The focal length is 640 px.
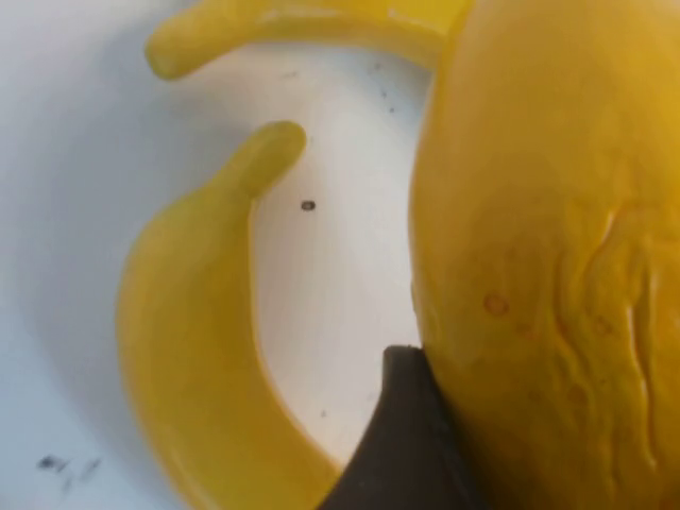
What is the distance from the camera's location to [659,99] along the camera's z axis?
7.4 cm

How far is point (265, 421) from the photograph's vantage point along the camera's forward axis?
0.507 feet

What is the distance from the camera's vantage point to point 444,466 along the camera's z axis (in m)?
0.078

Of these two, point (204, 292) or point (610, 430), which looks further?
point (204, 292)

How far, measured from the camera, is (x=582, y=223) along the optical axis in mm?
76

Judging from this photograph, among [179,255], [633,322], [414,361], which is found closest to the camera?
[633,322]

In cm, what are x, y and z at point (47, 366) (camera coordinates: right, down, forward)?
(-7.8, 2.8, 17.5)

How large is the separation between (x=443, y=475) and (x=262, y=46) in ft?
0.380

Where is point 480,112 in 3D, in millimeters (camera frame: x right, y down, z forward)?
(19, -20, 84)

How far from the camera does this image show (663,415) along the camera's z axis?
0.072 meters

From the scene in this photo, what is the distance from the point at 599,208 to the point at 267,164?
9.0cm

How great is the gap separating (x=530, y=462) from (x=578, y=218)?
3.1 centimetres

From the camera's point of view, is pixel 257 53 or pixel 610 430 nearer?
pixel 610 430

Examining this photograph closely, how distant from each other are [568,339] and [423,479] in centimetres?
2.4

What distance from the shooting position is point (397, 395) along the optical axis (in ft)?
0.313

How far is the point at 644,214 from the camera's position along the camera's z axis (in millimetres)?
74

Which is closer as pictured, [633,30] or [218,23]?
[633,30]

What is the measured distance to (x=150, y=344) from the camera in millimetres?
145

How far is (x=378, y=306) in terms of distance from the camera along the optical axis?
19.1cm

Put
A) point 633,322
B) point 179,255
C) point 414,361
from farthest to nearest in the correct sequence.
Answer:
point 179,255 → point 414,361 → point 633,322

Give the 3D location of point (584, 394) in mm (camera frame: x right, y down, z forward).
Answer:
(29, 15, 76)
